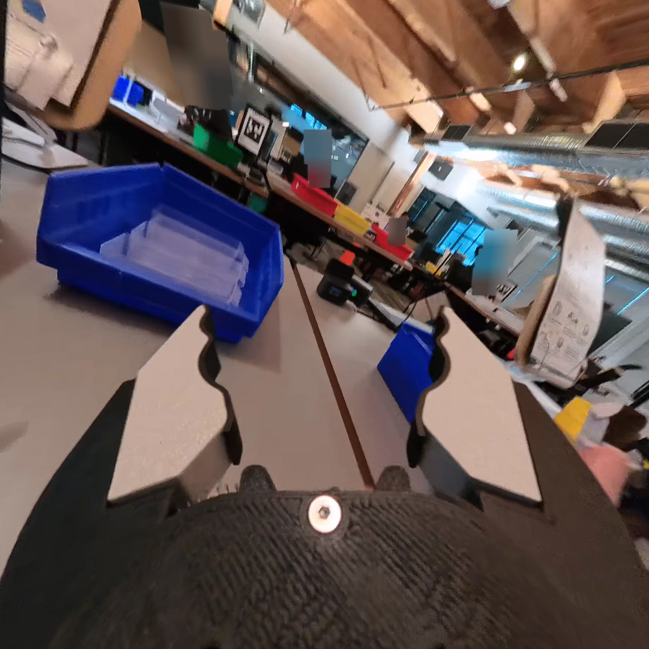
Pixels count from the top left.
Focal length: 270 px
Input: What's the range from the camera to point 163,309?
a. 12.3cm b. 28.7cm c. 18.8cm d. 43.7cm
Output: b.
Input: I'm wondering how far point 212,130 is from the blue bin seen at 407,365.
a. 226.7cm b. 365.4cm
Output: a.
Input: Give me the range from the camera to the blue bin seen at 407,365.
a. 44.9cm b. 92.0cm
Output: a.
